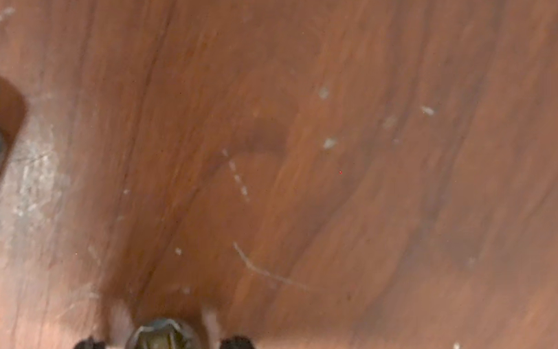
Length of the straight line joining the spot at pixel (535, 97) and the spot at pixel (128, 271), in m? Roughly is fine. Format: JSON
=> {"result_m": 0.08}
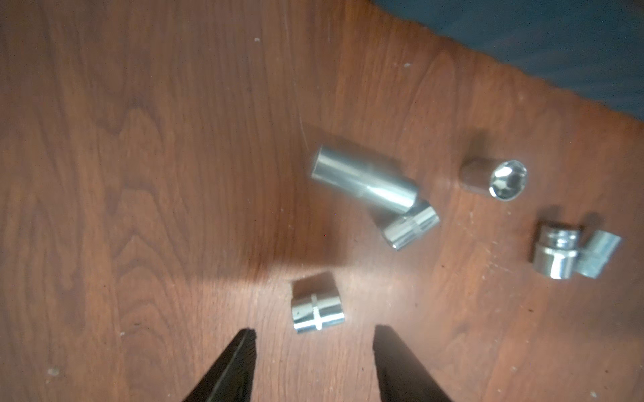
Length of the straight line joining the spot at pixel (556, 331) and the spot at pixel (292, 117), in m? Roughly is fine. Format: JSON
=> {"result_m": 0.21}
